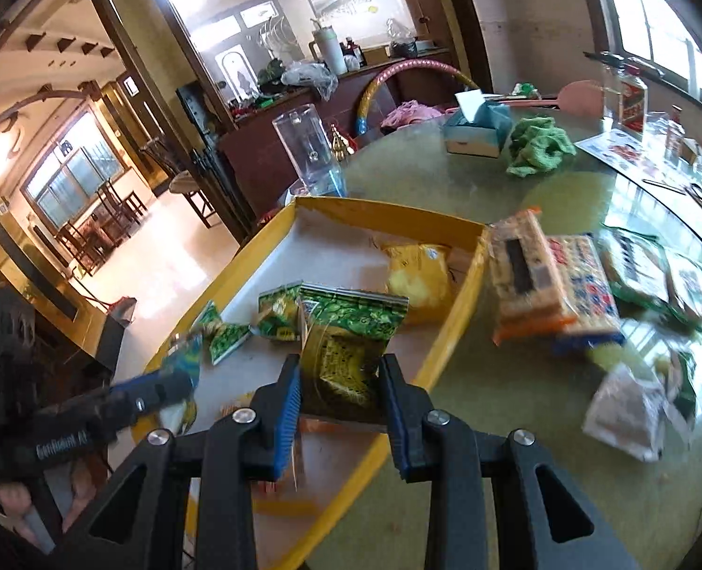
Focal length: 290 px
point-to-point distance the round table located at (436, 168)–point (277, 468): 41 cm.
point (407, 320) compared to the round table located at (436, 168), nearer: Point (407, 320).
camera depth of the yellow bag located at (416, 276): 21 cm.
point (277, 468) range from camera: 6 cm.
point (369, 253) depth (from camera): 28 cm.
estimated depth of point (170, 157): 176 cm.
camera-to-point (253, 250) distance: 30 cm.
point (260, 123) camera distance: 103 cm.
